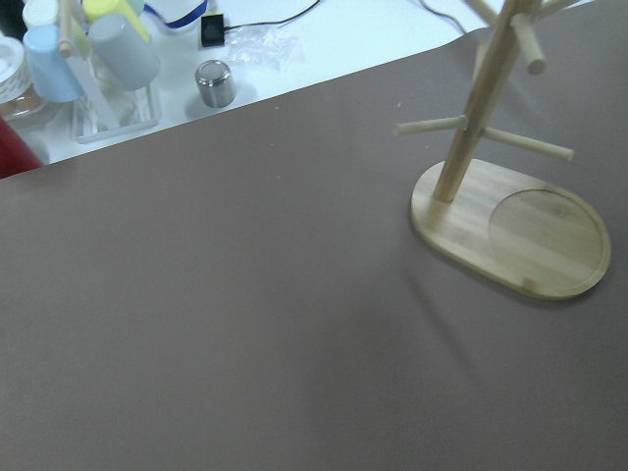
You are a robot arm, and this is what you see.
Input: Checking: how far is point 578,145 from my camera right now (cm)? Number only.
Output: 59.7
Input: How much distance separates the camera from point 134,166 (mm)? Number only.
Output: 579
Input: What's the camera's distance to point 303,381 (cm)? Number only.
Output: 44.2
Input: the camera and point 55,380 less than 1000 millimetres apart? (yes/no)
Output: Yes.
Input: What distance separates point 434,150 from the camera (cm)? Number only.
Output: 59.1
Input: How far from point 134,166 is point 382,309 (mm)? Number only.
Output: 356
